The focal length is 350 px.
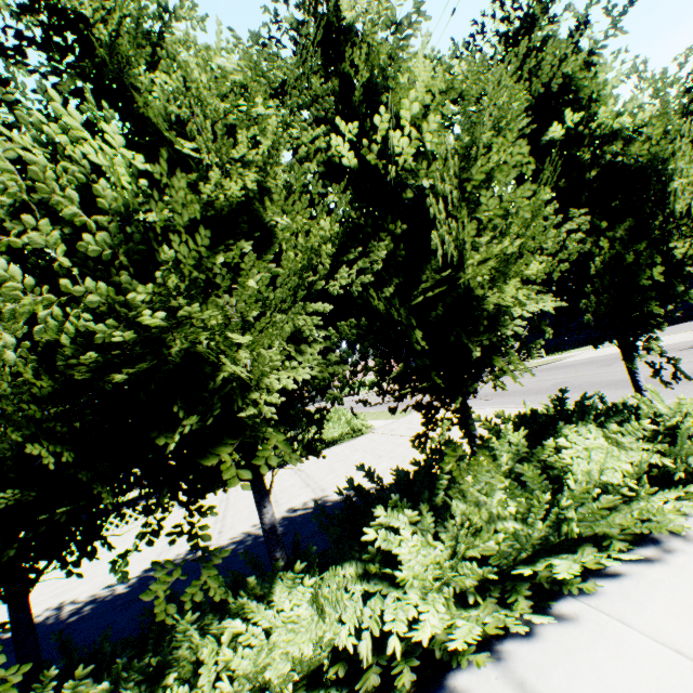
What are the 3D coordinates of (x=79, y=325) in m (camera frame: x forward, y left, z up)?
(1.90, 1.47, 0.12)

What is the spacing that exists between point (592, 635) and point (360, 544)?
1.98m

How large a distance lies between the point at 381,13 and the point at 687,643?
5939 millimetres

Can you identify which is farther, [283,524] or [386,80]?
[283,524]

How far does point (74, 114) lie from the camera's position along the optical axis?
2182 mm

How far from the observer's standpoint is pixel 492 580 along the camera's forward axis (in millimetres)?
3244

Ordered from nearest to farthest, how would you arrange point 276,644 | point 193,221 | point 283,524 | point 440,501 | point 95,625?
point 276,644 → point 193,221 → point 440,501 → point 95,625 → point 283,524

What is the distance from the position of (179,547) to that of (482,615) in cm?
801

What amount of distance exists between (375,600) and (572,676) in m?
1.45

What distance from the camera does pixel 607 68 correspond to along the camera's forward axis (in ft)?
15.9

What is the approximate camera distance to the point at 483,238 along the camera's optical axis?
361 cm

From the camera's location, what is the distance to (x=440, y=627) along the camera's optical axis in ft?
9.09

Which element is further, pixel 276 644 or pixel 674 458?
pixel 674 458

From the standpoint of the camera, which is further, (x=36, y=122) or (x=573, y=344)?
(x=573, y=344)

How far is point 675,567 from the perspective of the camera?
3100 millimetres

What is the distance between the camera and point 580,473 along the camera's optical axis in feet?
12.3

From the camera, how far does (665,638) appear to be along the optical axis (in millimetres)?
2508

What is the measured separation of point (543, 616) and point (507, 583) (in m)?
0.34

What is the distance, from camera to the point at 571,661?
2.56 metres

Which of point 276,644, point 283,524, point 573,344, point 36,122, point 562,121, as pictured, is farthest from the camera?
point 573,344

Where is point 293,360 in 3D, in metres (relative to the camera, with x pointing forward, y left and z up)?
(2.93, 0.44, -0.11)

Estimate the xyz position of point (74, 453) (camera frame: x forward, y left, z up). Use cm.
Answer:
(217, 170, -67)

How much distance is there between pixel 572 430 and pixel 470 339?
6.61ft
